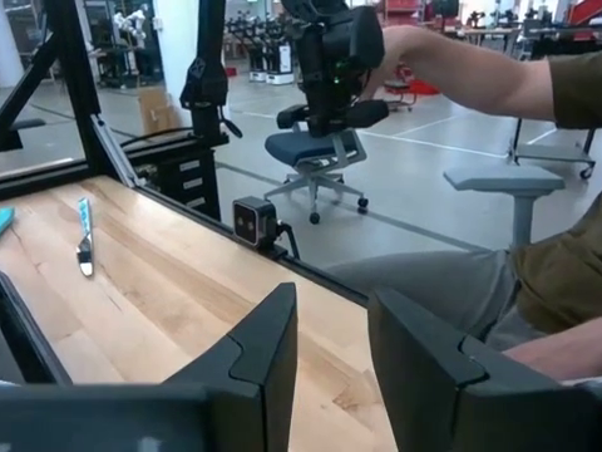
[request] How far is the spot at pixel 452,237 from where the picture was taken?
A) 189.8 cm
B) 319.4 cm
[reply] A) 189.8 cm
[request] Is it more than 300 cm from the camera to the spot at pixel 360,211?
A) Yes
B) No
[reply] B) No
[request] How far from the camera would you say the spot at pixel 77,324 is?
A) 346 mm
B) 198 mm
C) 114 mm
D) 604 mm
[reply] A) 346 mm
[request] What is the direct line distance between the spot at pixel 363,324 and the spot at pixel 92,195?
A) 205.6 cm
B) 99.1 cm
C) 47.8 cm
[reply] C) 47.8 cm
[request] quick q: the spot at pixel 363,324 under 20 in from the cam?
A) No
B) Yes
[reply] B) Yes
